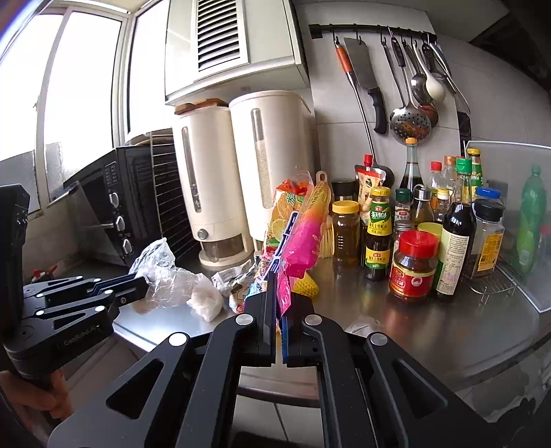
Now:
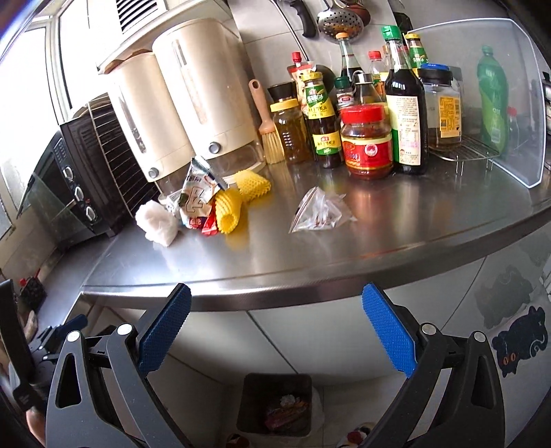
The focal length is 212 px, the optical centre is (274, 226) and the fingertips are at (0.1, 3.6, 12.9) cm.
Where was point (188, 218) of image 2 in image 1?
[236, 304]
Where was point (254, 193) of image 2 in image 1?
[303, 294]
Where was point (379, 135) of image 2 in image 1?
[427, 269]
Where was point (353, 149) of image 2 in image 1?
[401, 277]
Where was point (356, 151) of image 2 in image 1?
[403, 280]
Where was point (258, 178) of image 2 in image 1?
[310, 282]
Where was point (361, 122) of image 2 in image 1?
[415, 256]
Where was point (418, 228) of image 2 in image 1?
[435, 359]
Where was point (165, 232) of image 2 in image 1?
[209, 309]
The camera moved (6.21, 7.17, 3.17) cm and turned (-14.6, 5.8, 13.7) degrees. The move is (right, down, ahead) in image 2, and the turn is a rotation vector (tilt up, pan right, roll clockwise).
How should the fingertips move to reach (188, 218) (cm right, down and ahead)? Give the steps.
Same point in image 1: (236, 304)
Lens distortion: too large to triangulate
Estimated depth ≈ 31.8 cm
Right of the camera ≈ -13.8 cm
Down from the camera ≈ -1.3 cm
From the fingertips = (right, down, depth) - fingertips = (-13.8, -1.3, 31.8) - (0.1, 3.6, 12.9) = (-13.9, -4.9, 18.9) cm
Would the fingertips close on that exact spot? no
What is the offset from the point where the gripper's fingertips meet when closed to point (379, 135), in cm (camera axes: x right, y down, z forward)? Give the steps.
Same point in image 1: (427, 269)
Lens distortion: too large to triangulate
Estimated depth ≈ 25.8 cm
Right of the camera ≈ 15.0 cm
Down from the camera ≈ -13.1 cm
From the fingertips = (right, down, depth) - fingertips = (15.0, -13.1, 25.8) - (0.1, 3.6, 12.9) = (14.9, -16.7, 12.9) cm
Would the fingertips close on that exact spot? no
